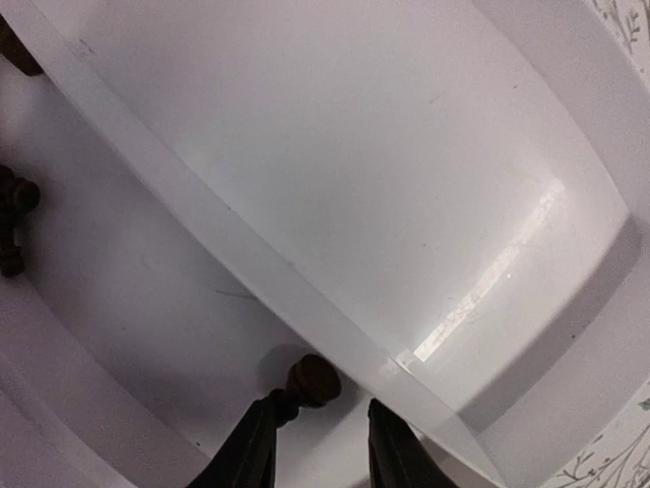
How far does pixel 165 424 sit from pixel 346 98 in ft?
0.42

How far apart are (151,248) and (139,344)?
35 mm

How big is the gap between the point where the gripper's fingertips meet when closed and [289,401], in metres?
0.01

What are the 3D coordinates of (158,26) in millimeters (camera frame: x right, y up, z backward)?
(-51, 66, -86)

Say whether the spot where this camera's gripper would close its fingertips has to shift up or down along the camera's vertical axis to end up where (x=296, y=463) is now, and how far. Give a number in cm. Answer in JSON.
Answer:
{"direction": "down", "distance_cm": 3.1}

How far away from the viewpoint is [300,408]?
0.11 meters

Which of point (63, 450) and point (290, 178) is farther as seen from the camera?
point (63, 450)

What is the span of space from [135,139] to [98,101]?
2.1 cm

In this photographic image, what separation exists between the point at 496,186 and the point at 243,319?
86 mm

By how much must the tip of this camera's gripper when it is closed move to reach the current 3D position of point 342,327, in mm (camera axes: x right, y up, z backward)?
(6, 26, -6)

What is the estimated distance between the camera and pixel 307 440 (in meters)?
0.11

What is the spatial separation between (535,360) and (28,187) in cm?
18.6

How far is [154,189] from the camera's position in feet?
0.31

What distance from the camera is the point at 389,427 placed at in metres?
0.08

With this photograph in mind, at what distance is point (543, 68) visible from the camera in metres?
0.09

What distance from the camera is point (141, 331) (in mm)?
103

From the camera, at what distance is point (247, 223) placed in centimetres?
9.6

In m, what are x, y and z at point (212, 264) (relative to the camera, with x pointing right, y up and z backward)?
(-0.032, -0.007, -0.098)

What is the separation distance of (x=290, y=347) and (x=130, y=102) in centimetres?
9.1

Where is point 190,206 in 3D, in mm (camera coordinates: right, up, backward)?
(-38, 9, -95)

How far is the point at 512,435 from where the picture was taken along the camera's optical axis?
93 mm

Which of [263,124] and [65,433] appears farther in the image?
[65,433]

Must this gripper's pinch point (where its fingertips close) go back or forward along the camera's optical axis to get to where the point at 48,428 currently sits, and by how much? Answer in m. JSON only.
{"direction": "forward", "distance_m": 0.020}

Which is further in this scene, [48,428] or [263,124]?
[48,428]

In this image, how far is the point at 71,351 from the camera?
0.327 feet
